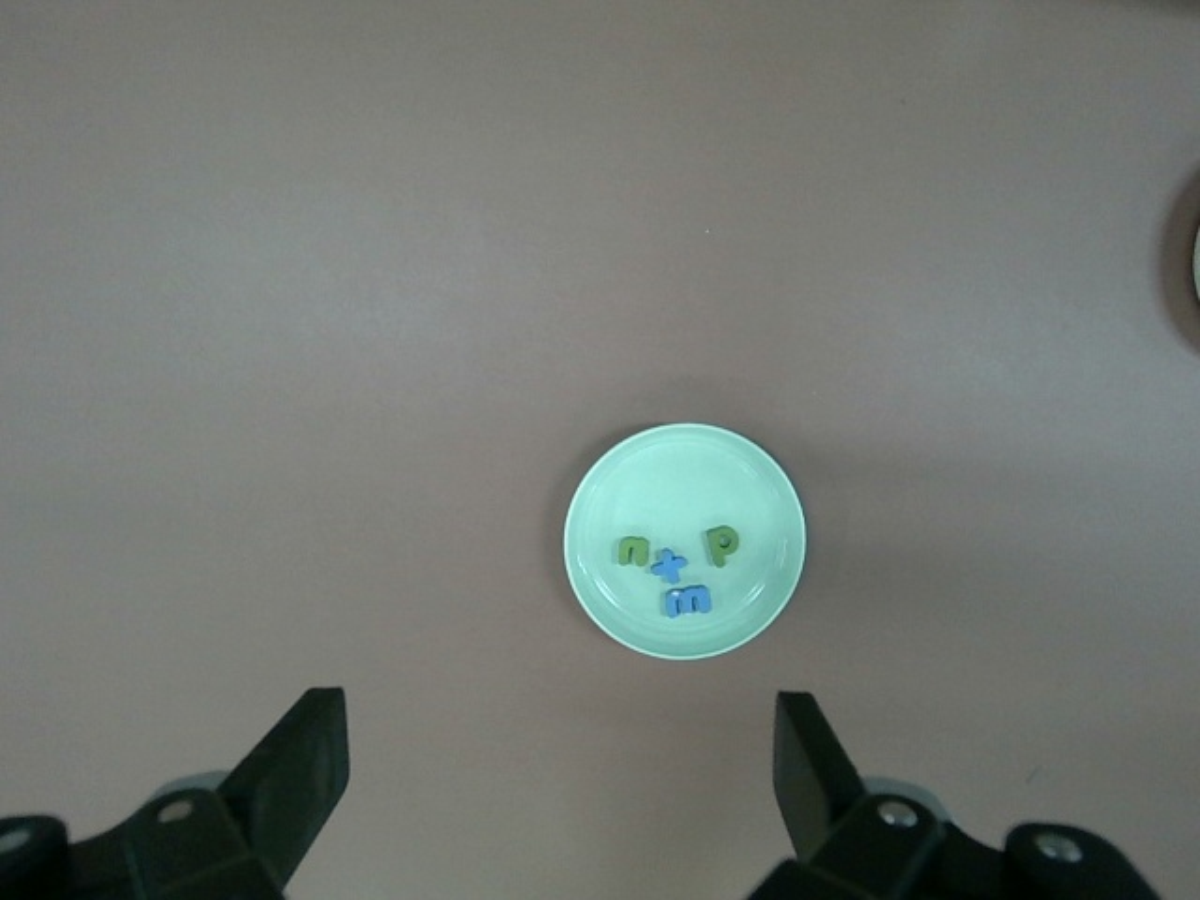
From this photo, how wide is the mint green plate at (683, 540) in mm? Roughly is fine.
199
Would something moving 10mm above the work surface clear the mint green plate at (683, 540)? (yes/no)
No
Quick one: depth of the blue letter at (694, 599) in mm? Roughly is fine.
622
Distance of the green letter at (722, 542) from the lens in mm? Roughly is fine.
619
